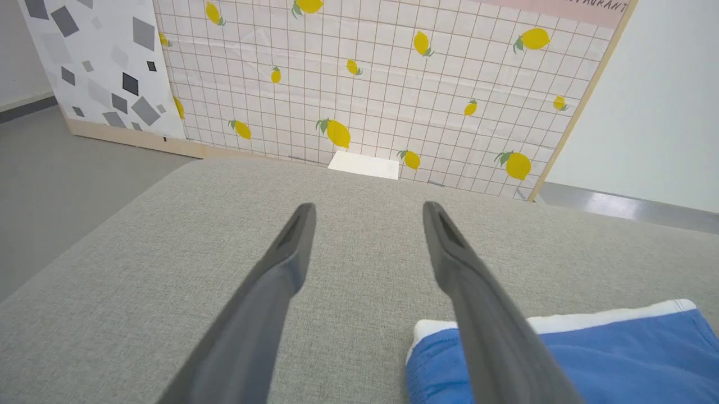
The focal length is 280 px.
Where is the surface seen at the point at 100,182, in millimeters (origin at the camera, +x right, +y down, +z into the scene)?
(-879, -37, 913)

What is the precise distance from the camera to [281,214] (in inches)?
13.18

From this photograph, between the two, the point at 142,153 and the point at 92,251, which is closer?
the point at 92,251

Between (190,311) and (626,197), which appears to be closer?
(190,311)

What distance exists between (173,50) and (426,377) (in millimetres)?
1076

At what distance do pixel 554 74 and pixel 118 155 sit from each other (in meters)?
1.510

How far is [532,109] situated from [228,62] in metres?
0.914

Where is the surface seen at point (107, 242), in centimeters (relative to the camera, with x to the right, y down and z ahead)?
(-25.9, 5.2, 27.7)

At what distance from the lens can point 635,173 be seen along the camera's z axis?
39.60 inches

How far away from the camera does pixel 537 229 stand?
356mm

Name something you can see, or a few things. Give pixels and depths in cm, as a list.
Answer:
- lemon-print grid panel (371, 78): 80.5 cm

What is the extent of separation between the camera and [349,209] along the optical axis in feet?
1.158

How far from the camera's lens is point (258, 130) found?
37.83 inches

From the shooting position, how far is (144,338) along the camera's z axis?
0.201 meters

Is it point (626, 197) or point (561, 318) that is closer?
point (561, 318)

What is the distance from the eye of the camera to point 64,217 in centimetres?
77.6

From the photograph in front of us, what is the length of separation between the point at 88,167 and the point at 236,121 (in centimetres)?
58.6

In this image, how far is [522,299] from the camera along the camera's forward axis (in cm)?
25.8
